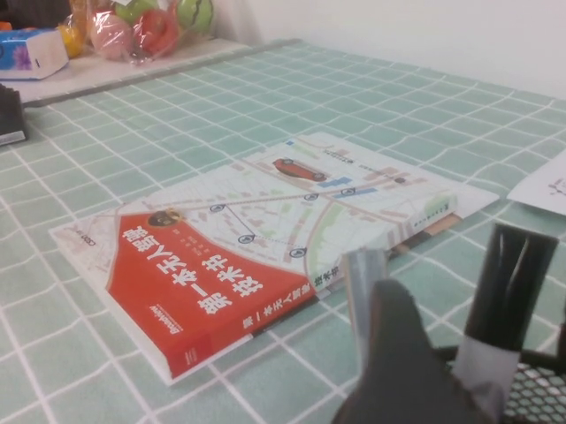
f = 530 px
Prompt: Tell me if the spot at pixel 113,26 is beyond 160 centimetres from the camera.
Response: No

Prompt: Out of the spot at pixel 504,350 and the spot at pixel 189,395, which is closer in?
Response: The spot at pixel 504,350

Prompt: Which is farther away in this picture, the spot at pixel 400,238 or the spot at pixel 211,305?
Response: The spot at pixel 400,238

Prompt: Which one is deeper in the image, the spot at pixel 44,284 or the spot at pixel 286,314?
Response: The spot at pixel 44,284

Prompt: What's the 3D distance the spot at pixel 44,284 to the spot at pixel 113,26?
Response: 74.0 centimetres

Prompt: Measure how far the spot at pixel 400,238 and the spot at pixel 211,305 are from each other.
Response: 14.5 centimetres

